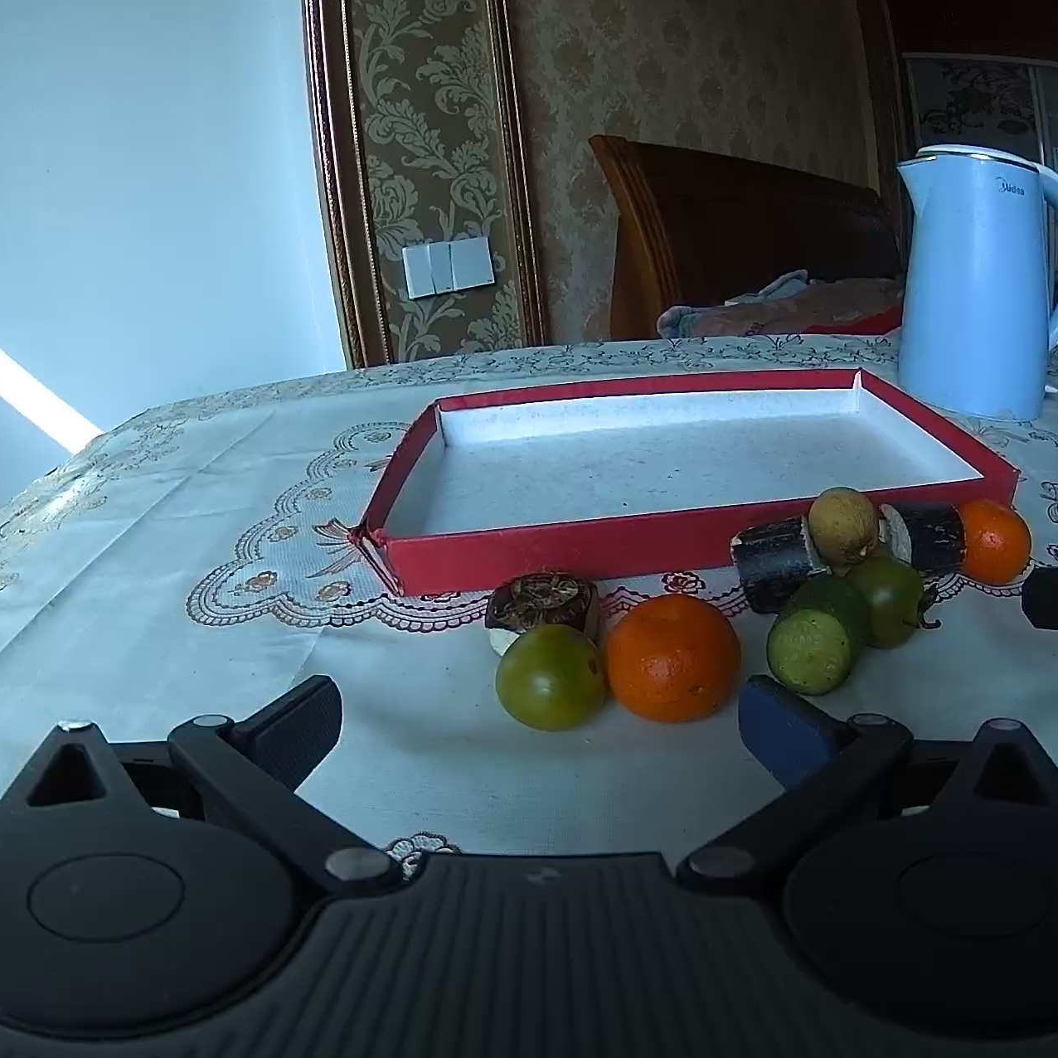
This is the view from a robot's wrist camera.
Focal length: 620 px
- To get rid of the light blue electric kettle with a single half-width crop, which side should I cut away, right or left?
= right
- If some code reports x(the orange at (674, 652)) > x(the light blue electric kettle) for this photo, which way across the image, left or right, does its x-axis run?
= left
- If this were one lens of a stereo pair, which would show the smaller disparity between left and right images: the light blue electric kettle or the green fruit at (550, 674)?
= the light blue electric kettle
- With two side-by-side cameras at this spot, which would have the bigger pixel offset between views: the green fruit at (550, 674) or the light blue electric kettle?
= the green fruit
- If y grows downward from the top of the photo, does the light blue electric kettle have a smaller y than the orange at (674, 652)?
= yes
